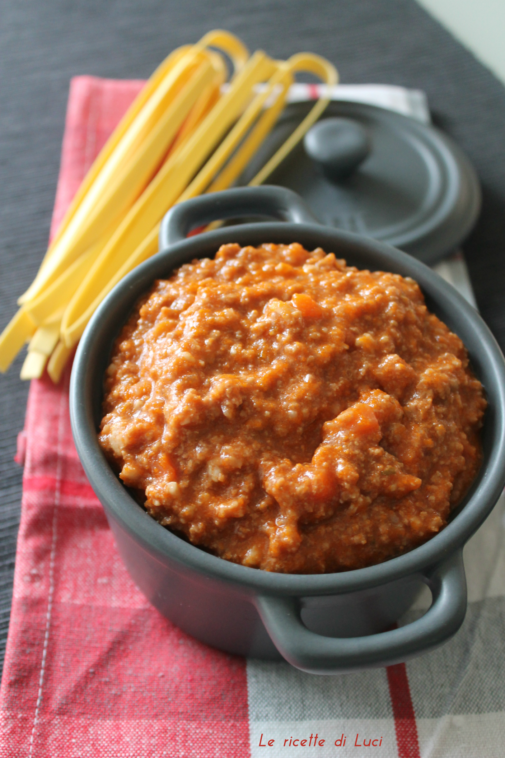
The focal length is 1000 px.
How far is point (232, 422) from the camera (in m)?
0.259
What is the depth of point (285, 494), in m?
0.250
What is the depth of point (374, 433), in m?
0.258
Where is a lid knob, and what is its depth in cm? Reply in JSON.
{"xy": [337, 146], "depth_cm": 36.5}
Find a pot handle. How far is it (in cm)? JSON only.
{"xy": [371, 645], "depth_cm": 23.7}
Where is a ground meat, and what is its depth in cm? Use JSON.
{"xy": [293, 410], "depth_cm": 25.8}
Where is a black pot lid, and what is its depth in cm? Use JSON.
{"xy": [384, 182], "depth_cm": 38.1}
